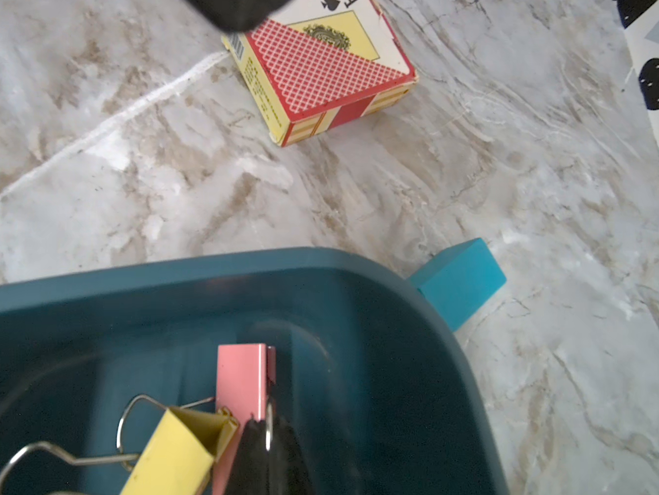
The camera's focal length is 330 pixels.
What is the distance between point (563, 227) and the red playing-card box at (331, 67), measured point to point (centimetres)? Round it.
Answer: Around 19 centimetres, point to point.
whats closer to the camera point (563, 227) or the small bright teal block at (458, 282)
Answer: The small bright teal block at (458, 282) is the nearer one.
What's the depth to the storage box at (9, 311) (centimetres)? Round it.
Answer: Estimated at 6 centimetres.
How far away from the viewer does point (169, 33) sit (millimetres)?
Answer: Estimated at 161 millimetres.
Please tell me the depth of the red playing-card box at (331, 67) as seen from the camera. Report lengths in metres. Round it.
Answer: Somewhere near 0.18 metres.
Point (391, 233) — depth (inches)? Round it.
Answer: 8 inches or so.
